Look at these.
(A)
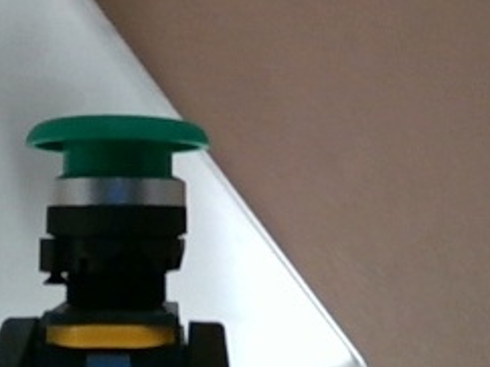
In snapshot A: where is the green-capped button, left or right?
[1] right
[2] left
[2] left

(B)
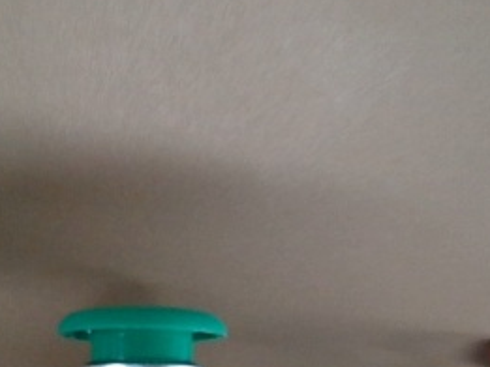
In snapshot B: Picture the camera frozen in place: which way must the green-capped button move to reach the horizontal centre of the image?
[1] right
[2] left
[1] right

